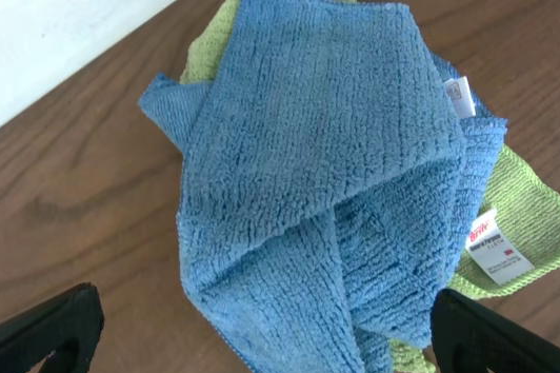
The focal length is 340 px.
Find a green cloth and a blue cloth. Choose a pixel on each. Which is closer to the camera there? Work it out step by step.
Green cloth: pixel (551, 232), depth ≈ 17.4 cm
Blue cloth: pixel (337, 170), depth ≈ 14.9 cm
Comparison: 14.9 < 17.4
Closer: blue cloth
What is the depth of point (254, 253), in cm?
15.6
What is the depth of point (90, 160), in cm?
23.1
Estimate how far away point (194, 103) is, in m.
0.183
